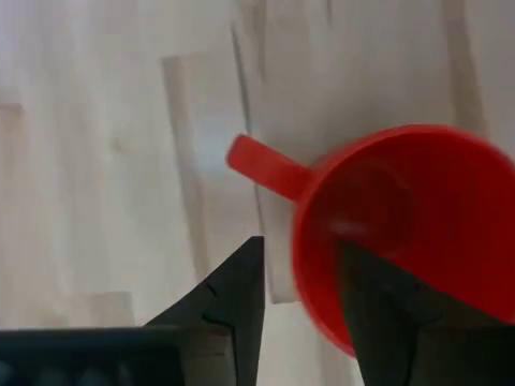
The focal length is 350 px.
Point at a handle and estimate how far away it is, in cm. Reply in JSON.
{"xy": [255, 160], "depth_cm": 13.1}
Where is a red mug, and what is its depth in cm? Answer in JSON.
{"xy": [422, 193], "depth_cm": 17.2}
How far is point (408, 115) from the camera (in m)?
0.202
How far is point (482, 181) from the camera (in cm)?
13.1
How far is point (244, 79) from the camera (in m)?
0.203
